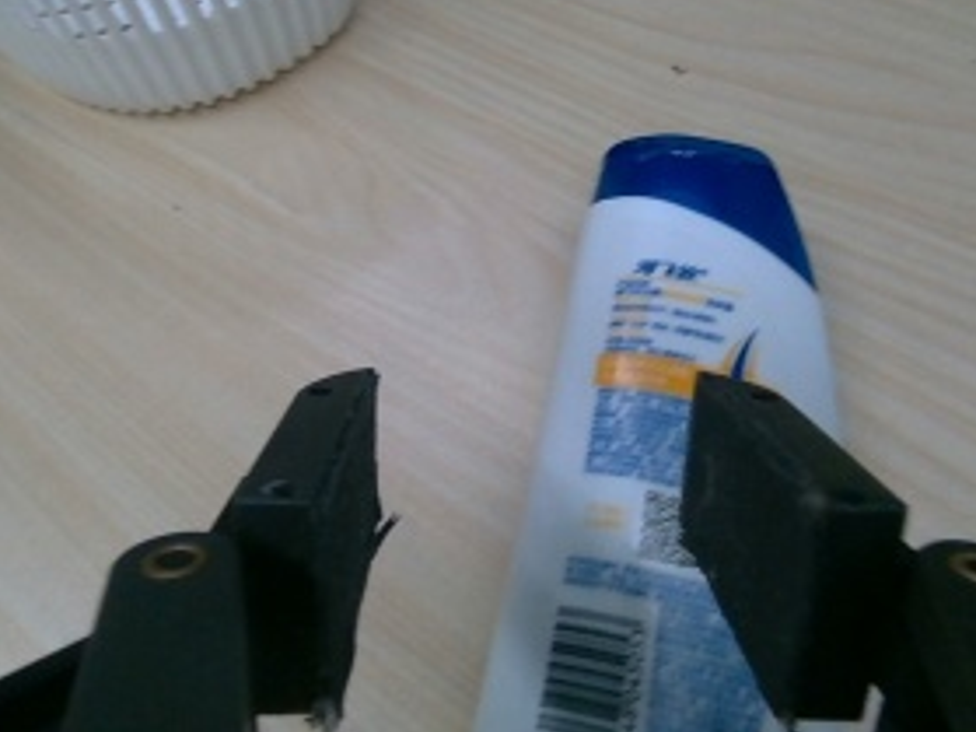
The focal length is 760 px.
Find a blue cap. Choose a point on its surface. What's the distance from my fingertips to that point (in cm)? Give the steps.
Where the fingertips would meet: at (516, 429), depth ≈ 11.2 cm
Blue cap: at (701, 173), depth ≈ 16.9 cm
Forward = object depth - fingertip depth = 16.9 - 11.2 = 5.7 cm
Right of the fingertips ≈ 4.6 cm
Down from the fingertips ≈ -5.3 cm
Total distance = √(forward² + right² + down²) = √(5.7² + 4.6² + (-5.3)²) = 9.0 cm
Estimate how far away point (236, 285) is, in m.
0.212
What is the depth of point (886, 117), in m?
0.218
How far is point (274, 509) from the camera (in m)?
0.071
